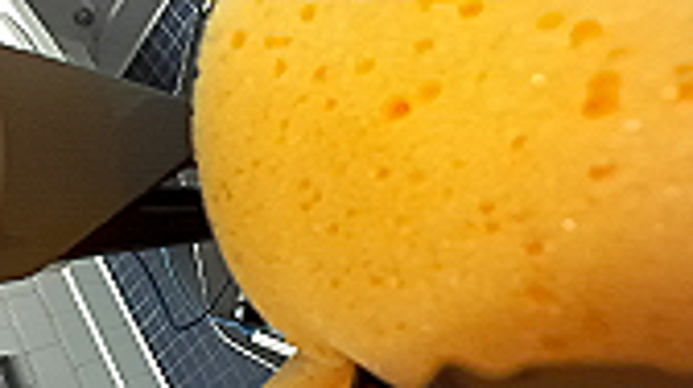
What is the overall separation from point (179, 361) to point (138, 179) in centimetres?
103.3

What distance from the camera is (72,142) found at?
12.7 centimetres

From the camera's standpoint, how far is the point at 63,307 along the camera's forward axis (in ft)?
3.38

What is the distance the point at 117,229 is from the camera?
17.8 cm

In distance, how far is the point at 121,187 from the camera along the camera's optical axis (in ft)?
0.49

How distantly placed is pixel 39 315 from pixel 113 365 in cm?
24.5

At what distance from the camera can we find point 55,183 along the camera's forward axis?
0.13m

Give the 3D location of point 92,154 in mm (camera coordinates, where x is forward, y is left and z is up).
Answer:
(135, 92, 16)

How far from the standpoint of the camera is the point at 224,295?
20.14 inches

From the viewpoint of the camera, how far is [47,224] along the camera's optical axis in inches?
5.08

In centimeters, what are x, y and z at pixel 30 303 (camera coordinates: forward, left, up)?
(98.6, 84.3, -29.3)

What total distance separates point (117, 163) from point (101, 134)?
1.4cm

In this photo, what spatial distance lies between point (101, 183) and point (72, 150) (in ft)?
0.06

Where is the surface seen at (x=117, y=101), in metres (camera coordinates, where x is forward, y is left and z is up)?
(0.139, 0.085, 0.037)

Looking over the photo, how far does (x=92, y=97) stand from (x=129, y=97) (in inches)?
0.62

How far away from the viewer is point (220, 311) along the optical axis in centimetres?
51.1

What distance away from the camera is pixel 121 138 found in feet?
0.47
